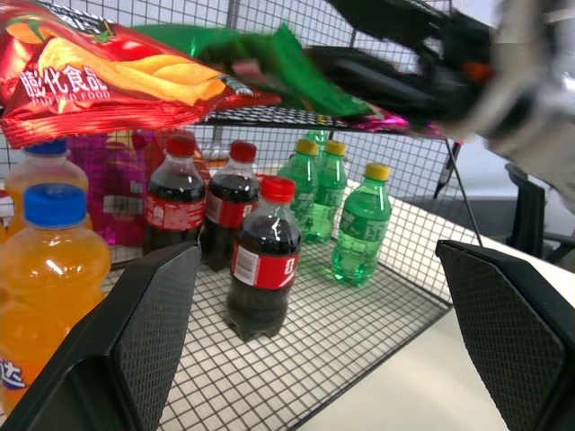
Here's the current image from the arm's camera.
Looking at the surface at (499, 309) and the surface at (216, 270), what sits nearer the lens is the surface at (499, 309).
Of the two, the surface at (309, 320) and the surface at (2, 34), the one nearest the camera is the surface at (2, 34).
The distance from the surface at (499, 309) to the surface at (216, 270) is 14.8 inches.
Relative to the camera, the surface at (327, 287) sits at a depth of 17.5 inches.
